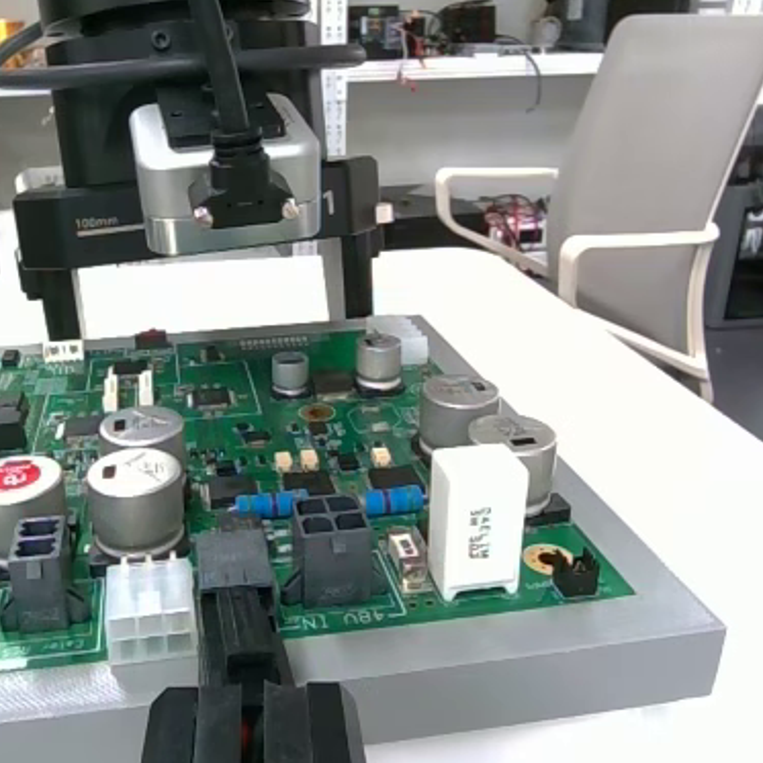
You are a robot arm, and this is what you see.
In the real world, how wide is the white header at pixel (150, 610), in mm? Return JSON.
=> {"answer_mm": 15}
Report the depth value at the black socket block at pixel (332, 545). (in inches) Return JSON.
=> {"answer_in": 5.8}
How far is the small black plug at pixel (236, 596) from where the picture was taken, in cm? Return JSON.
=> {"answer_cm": 13.3}
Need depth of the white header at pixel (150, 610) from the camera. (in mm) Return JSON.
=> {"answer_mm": 137}
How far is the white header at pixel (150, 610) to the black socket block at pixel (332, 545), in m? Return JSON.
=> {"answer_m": 0.035}
